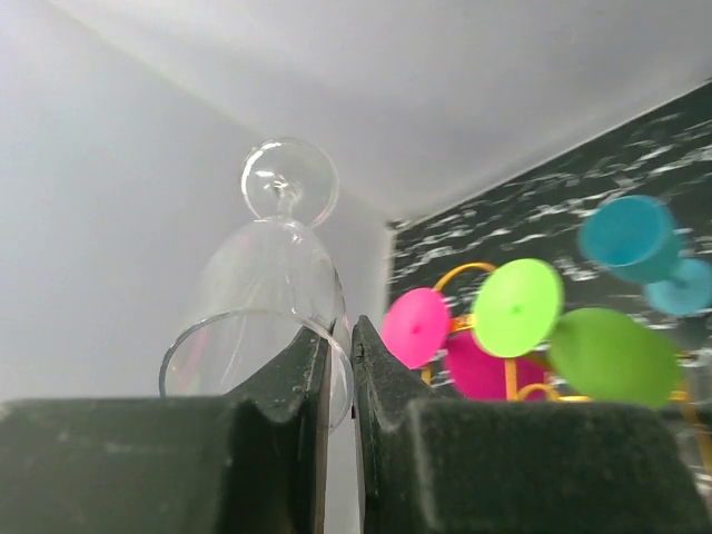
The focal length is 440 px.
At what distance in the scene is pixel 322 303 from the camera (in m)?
0.141

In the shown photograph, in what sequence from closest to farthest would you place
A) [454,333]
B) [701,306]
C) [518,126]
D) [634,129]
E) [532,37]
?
[454,333] → [701,306] → [532,37] → [634,129] → [518,126]

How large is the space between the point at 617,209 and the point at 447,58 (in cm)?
36.0

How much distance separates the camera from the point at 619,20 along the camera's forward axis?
58.1 cm

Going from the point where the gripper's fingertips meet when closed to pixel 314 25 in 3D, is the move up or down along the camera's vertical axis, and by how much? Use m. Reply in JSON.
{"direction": "up", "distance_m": 0.395}

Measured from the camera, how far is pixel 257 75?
77.2cm

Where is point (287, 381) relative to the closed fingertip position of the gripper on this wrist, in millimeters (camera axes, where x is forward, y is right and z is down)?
(-61, -10, 3)

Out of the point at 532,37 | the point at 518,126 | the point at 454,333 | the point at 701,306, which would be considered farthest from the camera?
the point at 518,126

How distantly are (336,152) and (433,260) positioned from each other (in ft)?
1.001

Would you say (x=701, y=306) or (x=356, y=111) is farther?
(x=356, y=111)

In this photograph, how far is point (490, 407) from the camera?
34mm

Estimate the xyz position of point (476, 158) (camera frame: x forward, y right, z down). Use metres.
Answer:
(0.845, 0.251, -0.217)

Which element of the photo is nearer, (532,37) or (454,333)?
(454,333)

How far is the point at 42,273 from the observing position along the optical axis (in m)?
0.634

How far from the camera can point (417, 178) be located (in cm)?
93.2

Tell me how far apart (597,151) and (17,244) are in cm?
90.7

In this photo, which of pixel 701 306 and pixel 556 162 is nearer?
pixel 701 306

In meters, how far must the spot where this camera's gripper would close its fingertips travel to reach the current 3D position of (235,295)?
0.038

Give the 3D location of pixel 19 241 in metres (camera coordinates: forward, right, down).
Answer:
(0.628, -0.479, -0.041)

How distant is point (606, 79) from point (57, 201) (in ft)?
2.835

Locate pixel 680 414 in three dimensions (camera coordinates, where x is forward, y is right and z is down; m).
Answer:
(0.485, 0.375, 0.163)

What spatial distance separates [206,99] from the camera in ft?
2.785

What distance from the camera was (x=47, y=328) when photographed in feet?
2.024

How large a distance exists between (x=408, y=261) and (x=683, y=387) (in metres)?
0.575

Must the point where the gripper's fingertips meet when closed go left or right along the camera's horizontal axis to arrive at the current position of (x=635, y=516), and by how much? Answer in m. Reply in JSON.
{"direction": "right", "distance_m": 0.021}

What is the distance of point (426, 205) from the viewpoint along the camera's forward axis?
100.2 centimetres

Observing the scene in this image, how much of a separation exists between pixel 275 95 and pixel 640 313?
68.5 cm
